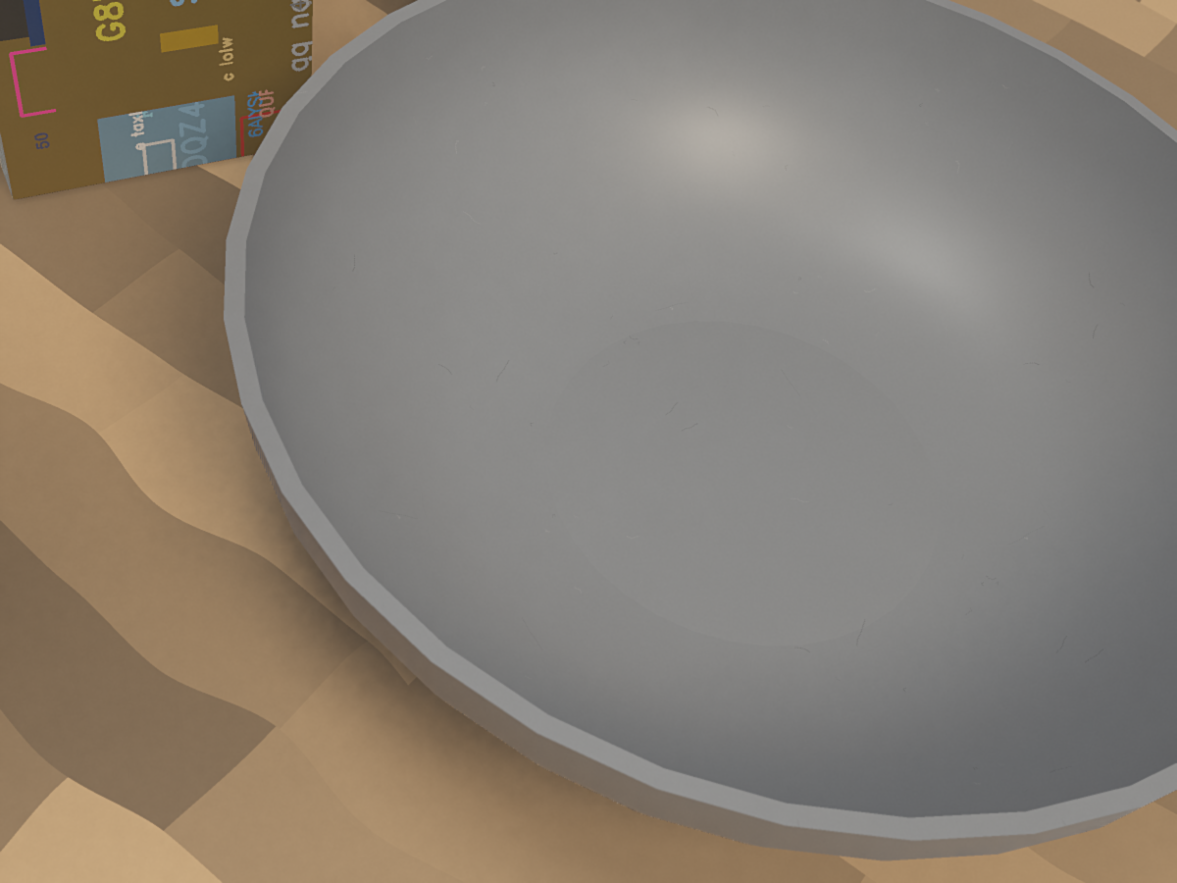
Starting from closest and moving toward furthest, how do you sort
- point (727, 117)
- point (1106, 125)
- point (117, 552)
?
point (117, 552)
point (1106, 125)
point (727, 117)

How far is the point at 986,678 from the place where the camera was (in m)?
0.256

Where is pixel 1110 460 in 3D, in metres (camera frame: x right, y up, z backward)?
(0.099, -0.004, -0.283)

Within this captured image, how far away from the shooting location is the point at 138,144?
0.994ft

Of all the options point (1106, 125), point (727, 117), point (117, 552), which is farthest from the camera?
point (727, 117)

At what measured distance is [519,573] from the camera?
25.8 centimetres

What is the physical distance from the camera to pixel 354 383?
260 mm

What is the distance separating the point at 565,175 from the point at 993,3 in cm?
16.0

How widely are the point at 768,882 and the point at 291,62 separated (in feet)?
0.605

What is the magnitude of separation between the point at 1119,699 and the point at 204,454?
6.40 inches

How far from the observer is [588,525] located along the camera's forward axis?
0.269 metres

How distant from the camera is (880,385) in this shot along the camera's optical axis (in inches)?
11.86

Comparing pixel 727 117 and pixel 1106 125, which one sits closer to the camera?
pixel 1106 125

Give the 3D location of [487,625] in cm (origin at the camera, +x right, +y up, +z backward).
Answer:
(-1.6, -3.0, -24.3)

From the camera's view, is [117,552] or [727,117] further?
[727,117]

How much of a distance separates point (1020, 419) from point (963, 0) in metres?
0.154

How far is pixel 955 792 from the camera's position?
8.97 inches

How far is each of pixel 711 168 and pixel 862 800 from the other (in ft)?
0.471

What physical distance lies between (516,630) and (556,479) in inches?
1.47

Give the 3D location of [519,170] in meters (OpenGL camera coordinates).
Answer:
(-0.014, 0.054, -0.300)

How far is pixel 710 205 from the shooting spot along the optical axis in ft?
1.033

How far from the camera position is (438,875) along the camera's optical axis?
22.9cm

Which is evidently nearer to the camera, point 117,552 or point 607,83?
point 117,552
